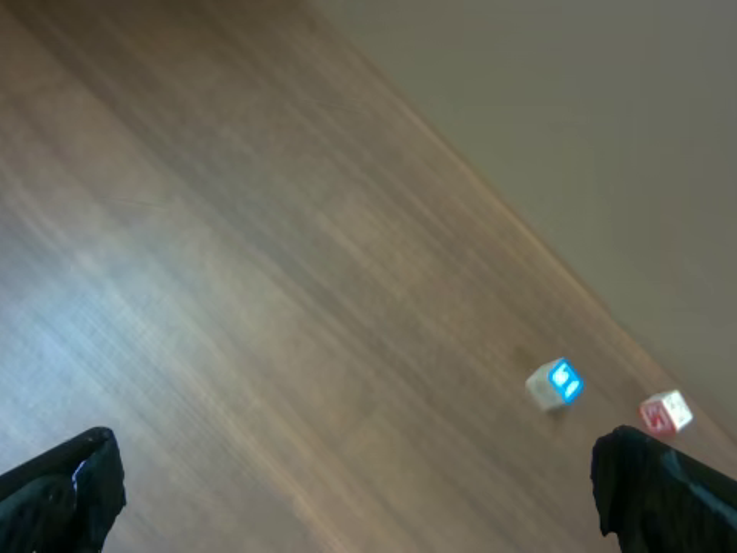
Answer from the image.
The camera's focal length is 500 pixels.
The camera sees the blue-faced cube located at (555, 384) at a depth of 0.437 m.
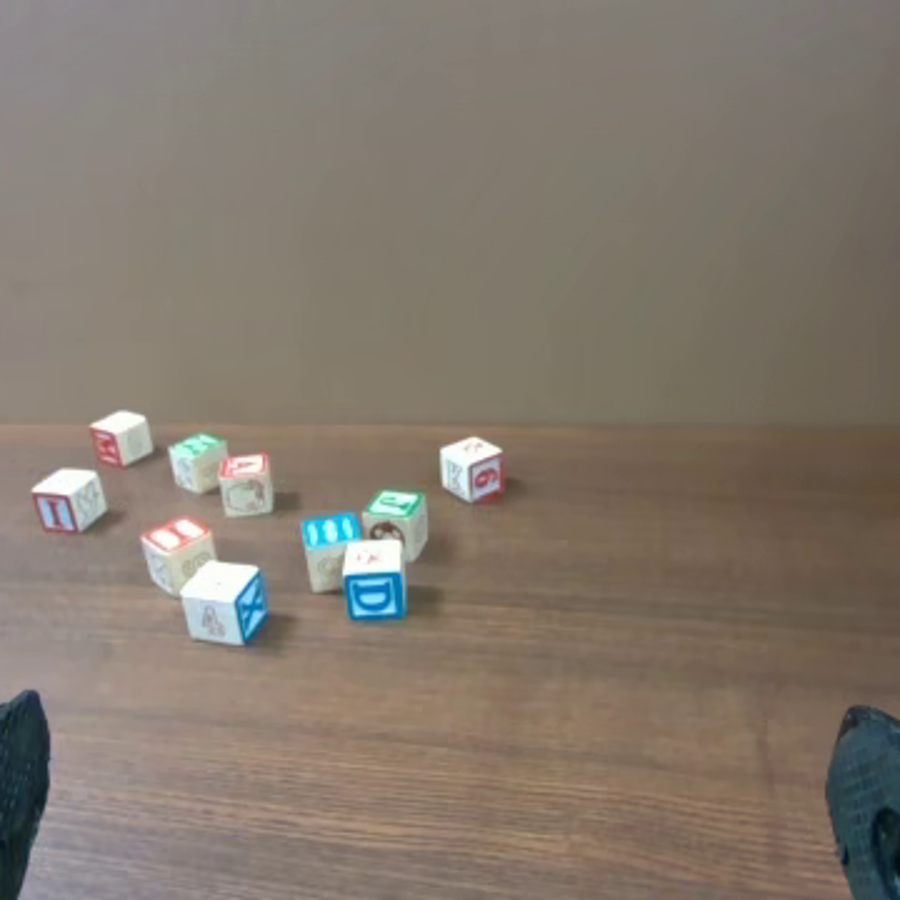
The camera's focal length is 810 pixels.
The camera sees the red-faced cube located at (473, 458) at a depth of 0.512 m.
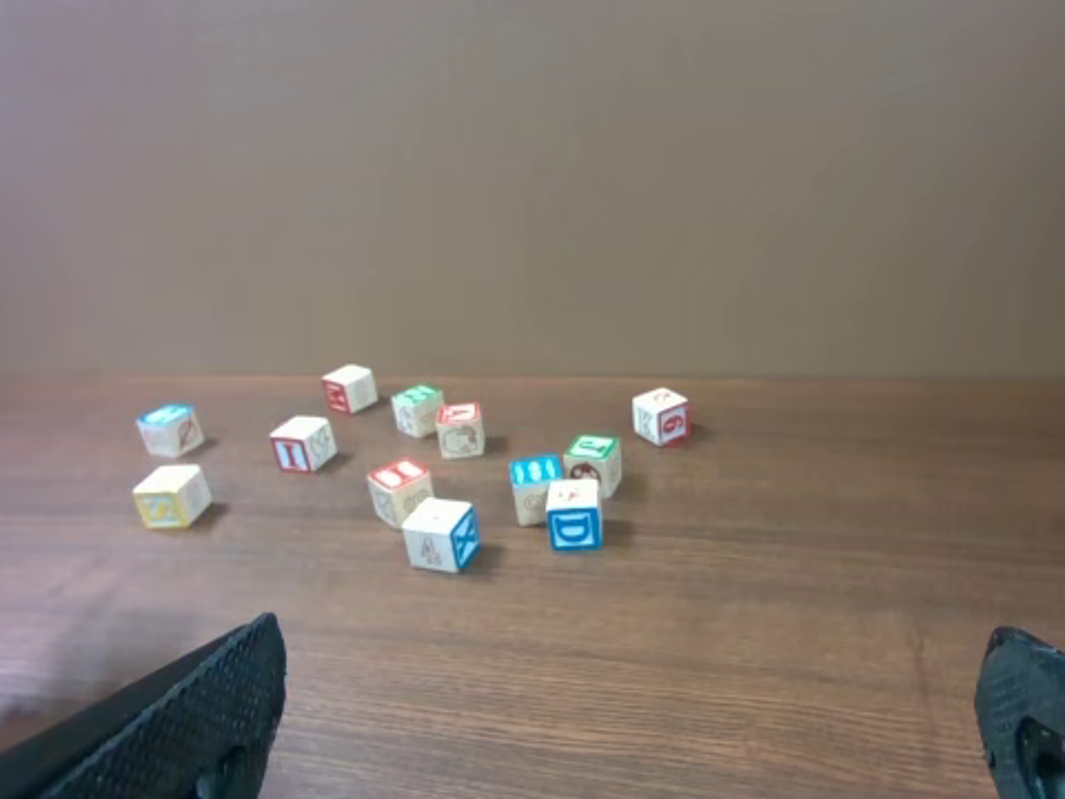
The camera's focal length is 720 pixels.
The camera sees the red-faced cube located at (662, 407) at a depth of 0.512 m.
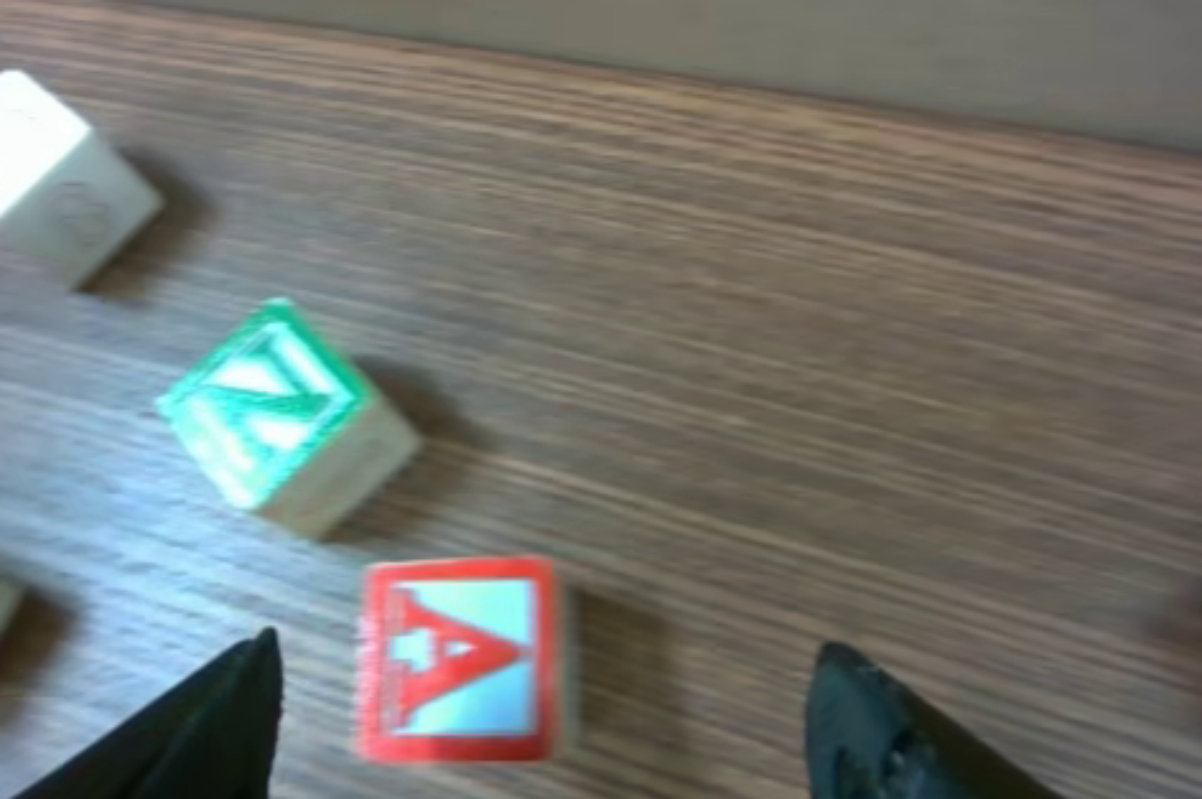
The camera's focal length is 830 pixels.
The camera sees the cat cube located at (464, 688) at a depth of 0.123 m.
